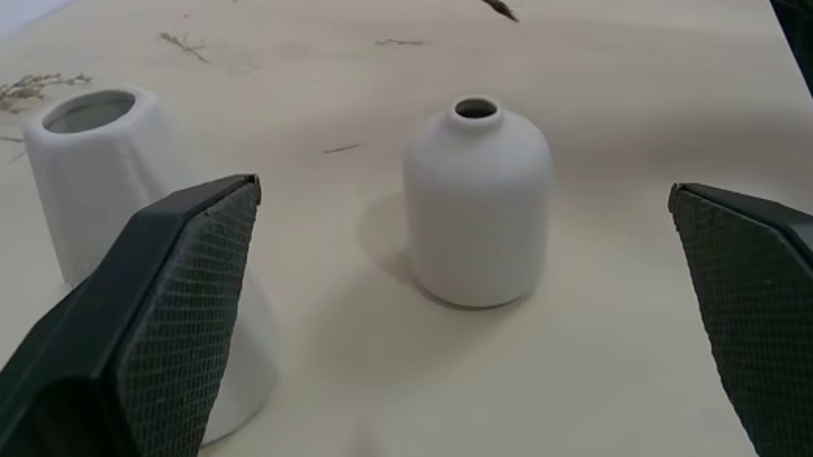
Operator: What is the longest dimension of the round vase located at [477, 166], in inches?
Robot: Roughly 3.9 inches.
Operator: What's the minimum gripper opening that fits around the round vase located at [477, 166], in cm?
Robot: Roughly 6.5 centimetres.
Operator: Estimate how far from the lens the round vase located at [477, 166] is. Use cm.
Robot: Roughly 26.3 centimetres.
